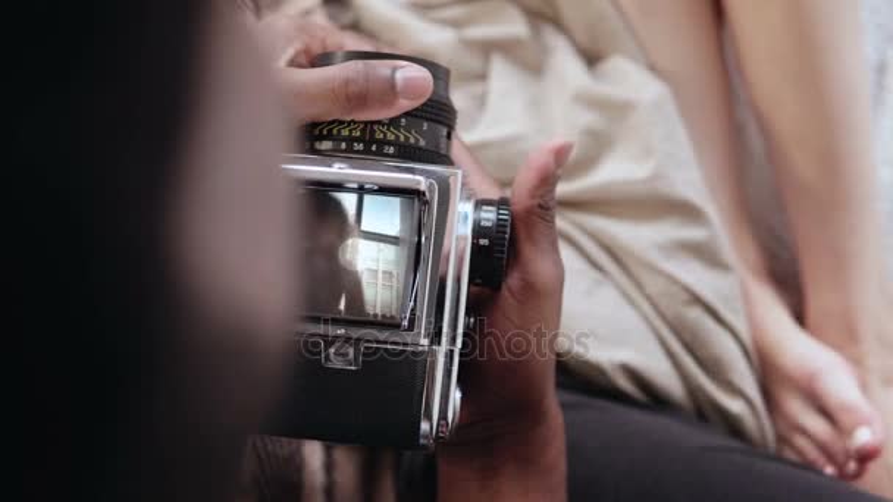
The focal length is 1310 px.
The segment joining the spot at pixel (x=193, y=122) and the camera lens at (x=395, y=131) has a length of 22 centimetres.
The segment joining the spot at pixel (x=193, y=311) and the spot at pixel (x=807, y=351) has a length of 50 centimetres.
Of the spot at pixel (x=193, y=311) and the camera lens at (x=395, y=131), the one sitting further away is the camera lens at (x=395, y=131).
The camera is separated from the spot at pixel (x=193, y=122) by 32 centimetres.
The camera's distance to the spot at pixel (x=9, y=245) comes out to 32 centimetres.
